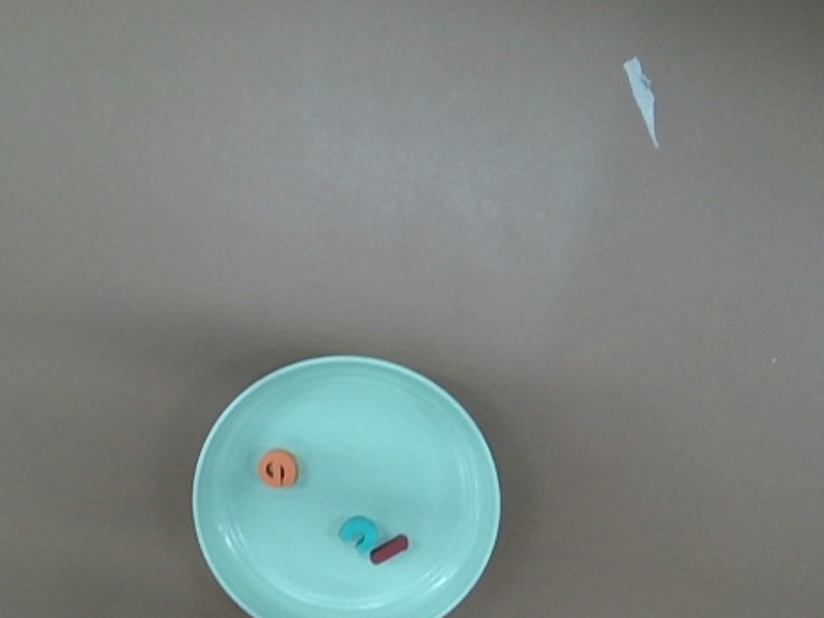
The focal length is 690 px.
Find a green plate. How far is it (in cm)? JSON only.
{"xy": [392, 452], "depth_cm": 45.8}
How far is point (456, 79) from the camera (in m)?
0.42
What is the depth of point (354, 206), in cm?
43.5
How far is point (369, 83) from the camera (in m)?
0.42
